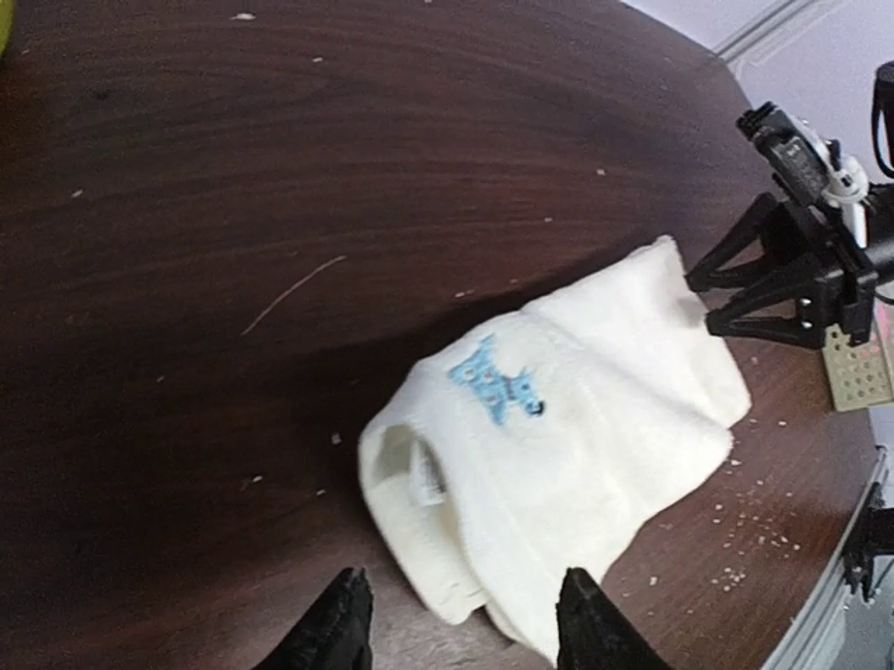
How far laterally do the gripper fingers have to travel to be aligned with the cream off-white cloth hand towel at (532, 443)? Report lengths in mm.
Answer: It comes to 29 millimetres right.
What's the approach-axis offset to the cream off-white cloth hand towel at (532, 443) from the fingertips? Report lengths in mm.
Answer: Around 98 millimetres forward.
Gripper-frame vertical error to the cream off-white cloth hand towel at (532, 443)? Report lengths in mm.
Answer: Shift 29 millimetres down.
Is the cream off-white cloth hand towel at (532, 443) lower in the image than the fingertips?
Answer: No.
